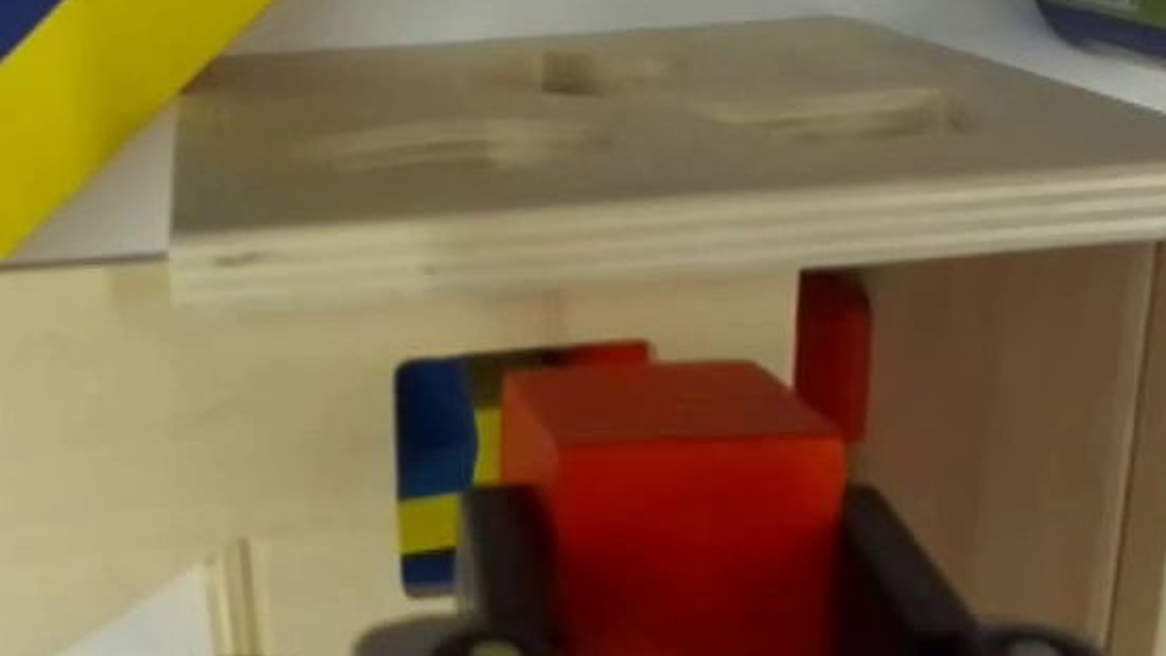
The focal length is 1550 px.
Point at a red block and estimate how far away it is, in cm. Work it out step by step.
Position in the image: (678, 456)
Edges: (552, 534), (836, 526)
Size in the image = √((836 − 552)² + (534 − 526)²) = 284 px
Actual size ≈ 2.9 cm
Distance = focal length × actual size ÷ size in the image = 1550 × 2.9 ÷ 284 = 15.8 cm
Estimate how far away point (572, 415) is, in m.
0.163
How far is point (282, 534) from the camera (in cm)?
20.6
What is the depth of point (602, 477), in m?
0.154
